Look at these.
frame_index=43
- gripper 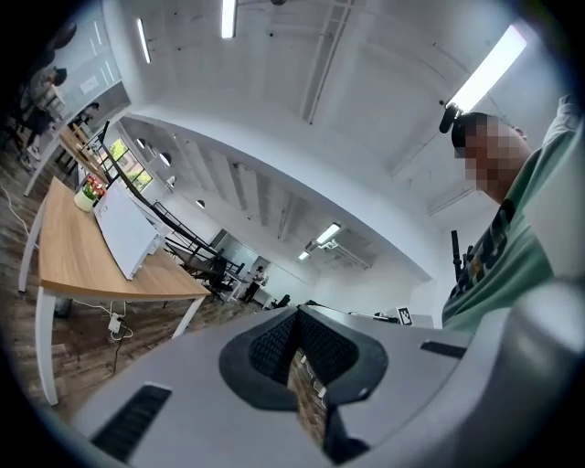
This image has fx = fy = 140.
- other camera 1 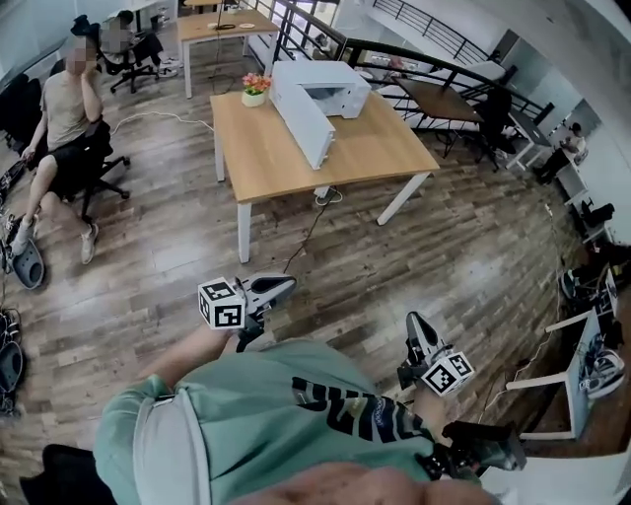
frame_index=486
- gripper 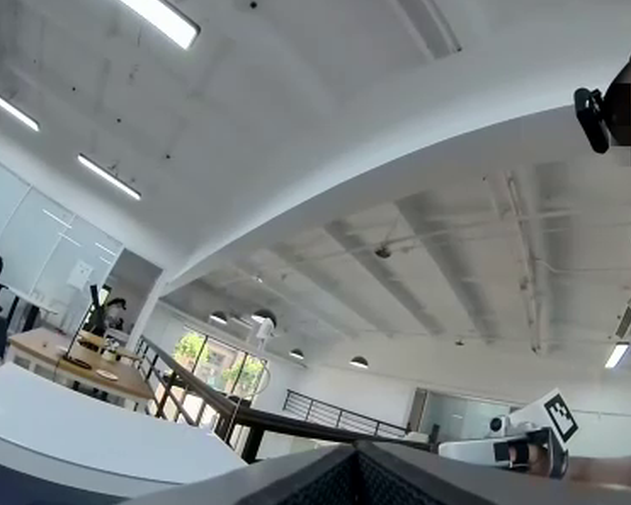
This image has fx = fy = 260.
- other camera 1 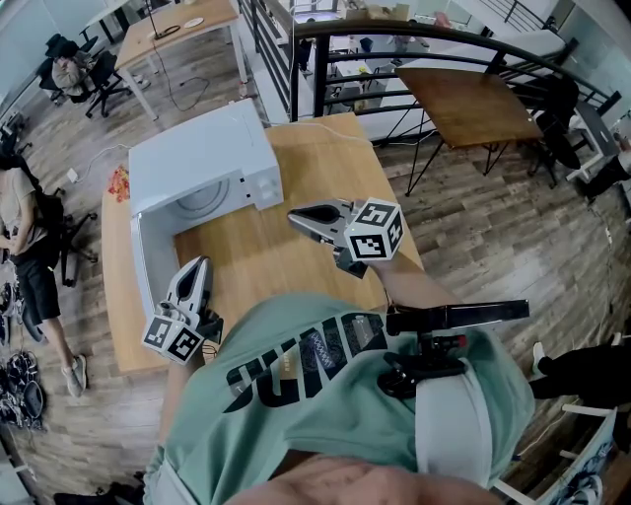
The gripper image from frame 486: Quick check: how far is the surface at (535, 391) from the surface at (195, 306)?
852 cm
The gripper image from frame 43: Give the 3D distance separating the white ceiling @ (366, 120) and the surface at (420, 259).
208 cm
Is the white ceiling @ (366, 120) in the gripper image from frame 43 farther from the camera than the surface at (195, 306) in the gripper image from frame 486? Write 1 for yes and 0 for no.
0
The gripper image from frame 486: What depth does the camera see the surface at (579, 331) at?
314 cm
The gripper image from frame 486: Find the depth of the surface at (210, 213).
505 cm
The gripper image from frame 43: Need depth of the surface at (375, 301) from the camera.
248 cm
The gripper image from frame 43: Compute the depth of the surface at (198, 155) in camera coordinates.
454 cm
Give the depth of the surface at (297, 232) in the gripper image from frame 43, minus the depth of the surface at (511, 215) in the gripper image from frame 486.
356 cm
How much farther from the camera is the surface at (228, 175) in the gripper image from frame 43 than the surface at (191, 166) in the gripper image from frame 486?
93 cm
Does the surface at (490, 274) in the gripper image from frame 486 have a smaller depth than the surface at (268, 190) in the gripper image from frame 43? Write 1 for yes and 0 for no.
1
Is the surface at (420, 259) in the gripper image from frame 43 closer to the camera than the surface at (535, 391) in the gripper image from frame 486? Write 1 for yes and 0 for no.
1
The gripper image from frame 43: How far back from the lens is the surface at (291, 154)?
158 cm
